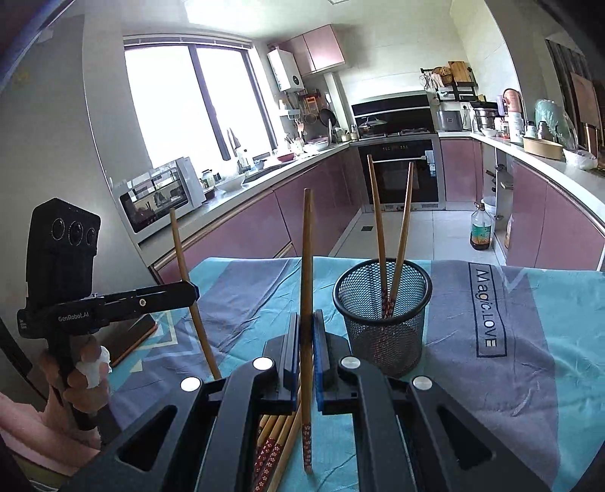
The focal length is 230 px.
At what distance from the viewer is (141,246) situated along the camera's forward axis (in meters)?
0.724

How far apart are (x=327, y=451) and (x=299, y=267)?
0.312m

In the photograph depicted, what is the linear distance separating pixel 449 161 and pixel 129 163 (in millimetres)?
2443

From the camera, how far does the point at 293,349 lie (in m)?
0.089

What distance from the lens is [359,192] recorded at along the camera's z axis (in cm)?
229.6

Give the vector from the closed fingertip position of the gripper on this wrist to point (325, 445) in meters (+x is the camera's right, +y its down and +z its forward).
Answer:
(0.018, 0.131, 0.034)

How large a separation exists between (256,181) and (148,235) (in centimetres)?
59.0

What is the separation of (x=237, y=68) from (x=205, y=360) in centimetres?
246.9

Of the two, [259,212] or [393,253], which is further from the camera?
[393,253]

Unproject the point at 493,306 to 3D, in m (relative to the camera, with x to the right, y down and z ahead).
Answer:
(0.243, 0.057, 0.222)

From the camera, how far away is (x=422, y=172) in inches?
74.43

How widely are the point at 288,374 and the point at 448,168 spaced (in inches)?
91.64

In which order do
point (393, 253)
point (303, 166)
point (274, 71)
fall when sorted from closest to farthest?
point (303, 166)
point (393, 253)
point (274, 71)

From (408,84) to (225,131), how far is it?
6.576 feet

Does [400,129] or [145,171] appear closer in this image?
[145,171]

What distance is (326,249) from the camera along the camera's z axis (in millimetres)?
1685

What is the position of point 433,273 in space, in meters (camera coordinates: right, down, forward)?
(0.192, 0.016, 0.308)

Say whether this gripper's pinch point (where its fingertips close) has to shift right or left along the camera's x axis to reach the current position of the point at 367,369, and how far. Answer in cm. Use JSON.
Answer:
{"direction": "right", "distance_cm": 2.2}

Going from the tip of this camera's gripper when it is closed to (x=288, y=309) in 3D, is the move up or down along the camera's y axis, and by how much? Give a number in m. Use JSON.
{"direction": "down", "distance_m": 0.035}

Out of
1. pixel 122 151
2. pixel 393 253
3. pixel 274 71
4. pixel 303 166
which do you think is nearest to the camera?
pixel 122 151

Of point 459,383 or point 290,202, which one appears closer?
point 459,383

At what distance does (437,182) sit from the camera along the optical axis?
187.1 centimetres

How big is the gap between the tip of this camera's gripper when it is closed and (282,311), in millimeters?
223

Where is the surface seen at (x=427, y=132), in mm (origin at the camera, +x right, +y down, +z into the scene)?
(1158, -1222, 1715)

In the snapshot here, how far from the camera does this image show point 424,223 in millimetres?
1891

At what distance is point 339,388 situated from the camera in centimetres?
7.2

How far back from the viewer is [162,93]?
3.448 feet
